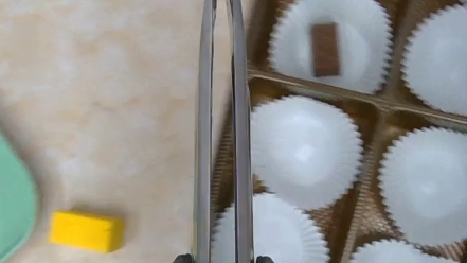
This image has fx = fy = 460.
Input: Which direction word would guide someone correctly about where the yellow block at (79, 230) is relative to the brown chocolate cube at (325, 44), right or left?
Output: left
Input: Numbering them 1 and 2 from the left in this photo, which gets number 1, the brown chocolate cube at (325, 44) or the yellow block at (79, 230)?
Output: the yellow block
